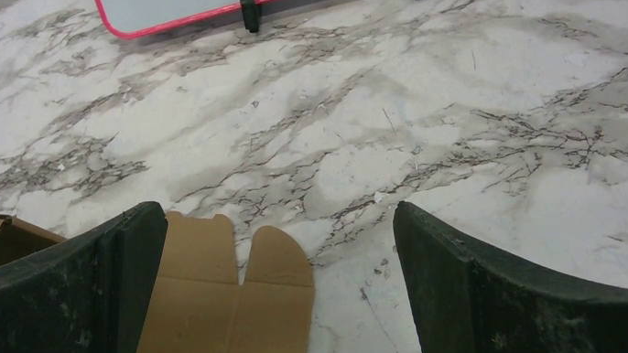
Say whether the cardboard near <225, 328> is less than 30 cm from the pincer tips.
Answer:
yes
